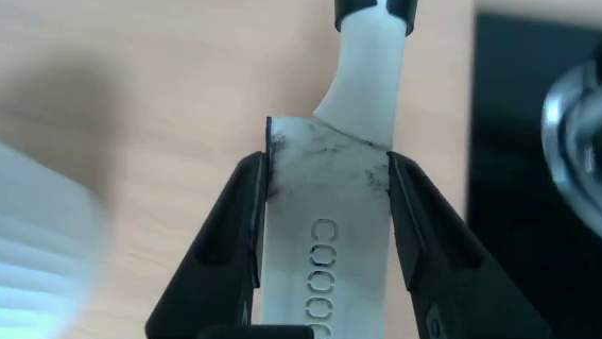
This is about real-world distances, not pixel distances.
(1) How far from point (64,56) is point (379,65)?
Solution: I'd say 49.5 cm.
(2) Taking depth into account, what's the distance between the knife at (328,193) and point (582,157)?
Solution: Best guess: 37.0 cm.
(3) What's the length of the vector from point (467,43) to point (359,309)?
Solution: That's roughly 43.9 cm.
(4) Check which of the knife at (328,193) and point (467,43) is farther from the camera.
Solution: It's point (467,43).
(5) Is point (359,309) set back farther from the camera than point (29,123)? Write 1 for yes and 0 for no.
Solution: 0
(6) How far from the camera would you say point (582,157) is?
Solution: 36.3 cm, roughly.
